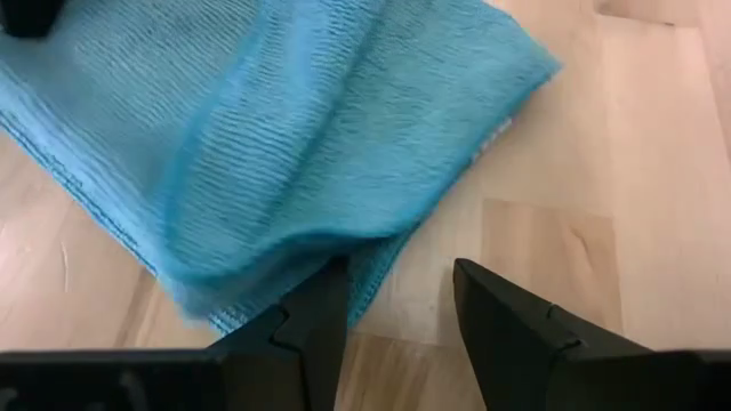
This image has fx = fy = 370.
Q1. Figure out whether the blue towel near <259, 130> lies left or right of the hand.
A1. left

